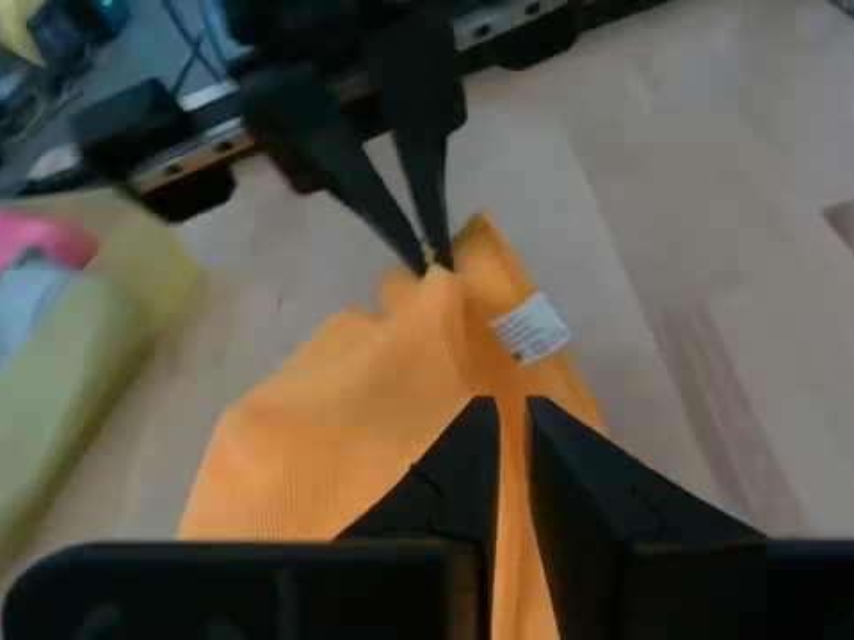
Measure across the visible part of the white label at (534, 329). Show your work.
True size ≈ 1.8 cm
Edges: (506, 348), (558, 314)
Size in pixels = sqrt((558 - 506)^2 + (348 - 314)^2) = 62 px
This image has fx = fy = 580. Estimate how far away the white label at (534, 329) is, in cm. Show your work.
Distance from the camera = focal length * true size / size in pixels = 580 * 1.8 / 62 = 16.8 cm
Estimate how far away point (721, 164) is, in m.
0.310
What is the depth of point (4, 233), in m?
0.398
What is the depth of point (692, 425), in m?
0.228
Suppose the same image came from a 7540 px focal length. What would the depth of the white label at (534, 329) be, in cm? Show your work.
Distance from the camera = focal length * true size / size in pixels = 7540 * 1.8 / 62 = 218.9 cm
